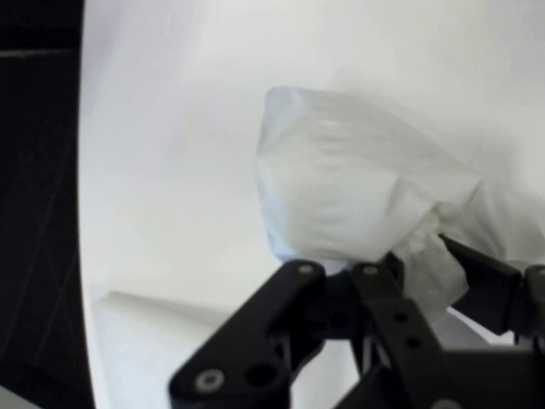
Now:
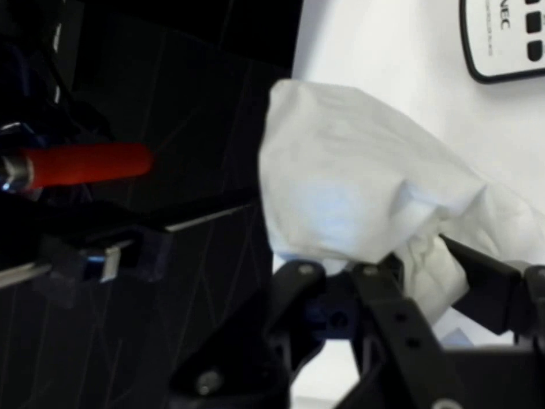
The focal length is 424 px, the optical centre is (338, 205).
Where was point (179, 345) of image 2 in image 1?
[48, 210]
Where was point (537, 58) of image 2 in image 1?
out of view
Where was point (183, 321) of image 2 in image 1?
[53, 185]
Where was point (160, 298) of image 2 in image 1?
[24, 157]
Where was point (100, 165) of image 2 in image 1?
out of view
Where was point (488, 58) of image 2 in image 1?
out of view
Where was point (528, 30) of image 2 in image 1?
out of view
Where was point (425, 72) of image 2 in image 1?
out of view
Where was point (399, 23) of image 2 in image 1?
out of view
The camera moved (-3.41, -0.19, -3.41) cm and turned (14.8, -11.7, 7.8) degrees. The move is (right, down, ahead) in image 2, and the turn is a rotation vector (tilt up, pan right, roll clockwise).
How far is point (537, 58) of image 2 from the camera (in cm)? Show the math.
Same point in image 1: out of view, so can't triangulate
Depth ≈ 17.2 cm
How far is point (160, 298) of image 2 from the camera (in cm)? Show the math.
Same point in image 1: (24, 157)
Lens distortion: small
Without the rotation = (24, 157) rotated by (-14.8, 11.7, -7.8) degrees = (142, 300)
Shift in x = 142 − 160 = -18 px
Pixels from centre = 142 − 338 = -196 px
Depth = (focal length × move right − pixels from centre × move ahead) / shift = (424 × (-3.41) − (-196) × (-3.41)) / (-18) = (-1445.84 − 668.36) / (-18) = -2114.2 / (-18) = 117.5 cm
